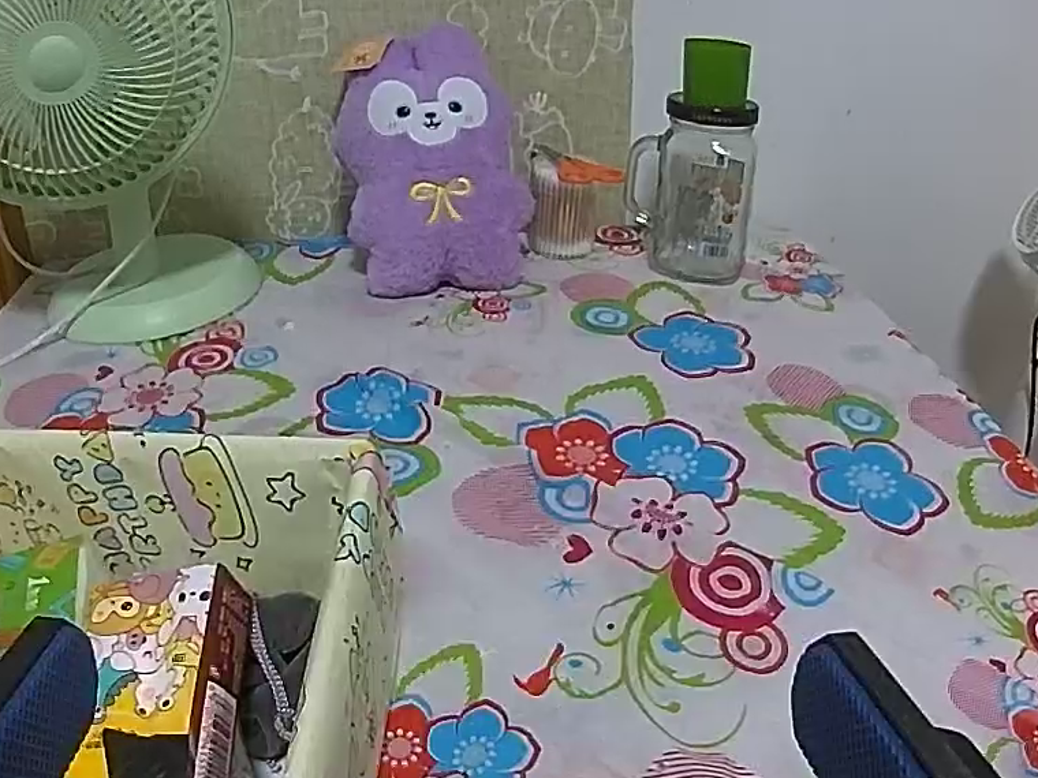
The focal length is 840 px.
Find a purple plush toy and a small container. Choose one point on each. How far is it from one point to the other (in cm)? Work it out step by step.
Purple plush toy: pixel (426, 124), depth ≈ 60.9 cm
Small container: pixel (691, 205), depth ≈ 61.5 cm
Difference in the image plane ≈ 21.1 cm
Depth difference = 61.5 − 60.9 = 0.6 cm
Distance = √(difference in the image plane² + depth difference²) = √(21.1² + 0.6²) = 21.1 cm
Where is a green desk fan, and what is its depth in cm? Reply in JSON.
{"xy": [70, 21], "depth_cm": 43.1}
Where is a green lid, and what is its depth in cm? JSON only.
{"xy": [714, 70], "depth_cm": 56.9}
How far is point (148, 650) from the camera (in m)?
0.226
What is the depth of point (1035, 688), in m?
0.282
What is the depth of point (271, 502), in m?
0.299
